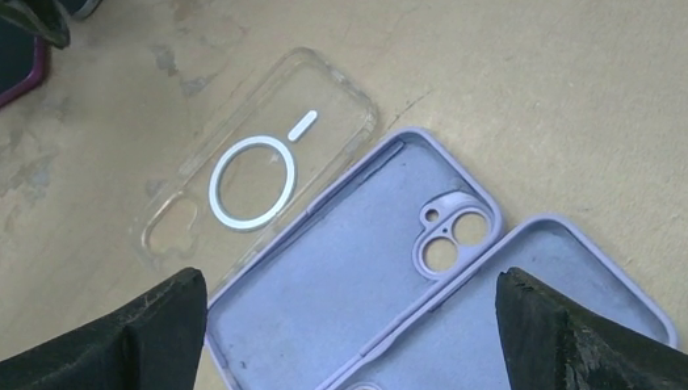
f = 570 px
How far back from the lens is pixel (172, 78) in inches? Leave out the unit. 15
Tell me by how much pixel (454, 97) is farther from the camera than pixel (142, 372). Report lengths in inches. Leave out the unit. 7
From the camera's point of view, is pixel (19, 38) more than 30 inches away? no
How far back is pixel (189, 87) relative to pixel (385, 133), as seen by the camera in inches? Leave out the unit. 3
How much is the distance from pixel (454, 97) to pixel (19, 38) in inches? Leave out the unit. 14
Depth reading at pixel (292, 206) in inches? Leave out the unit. 12
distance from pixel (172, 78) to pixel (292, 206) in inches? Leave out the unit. 5
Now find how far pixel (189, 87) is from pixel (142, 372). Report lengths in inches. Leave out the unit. 11
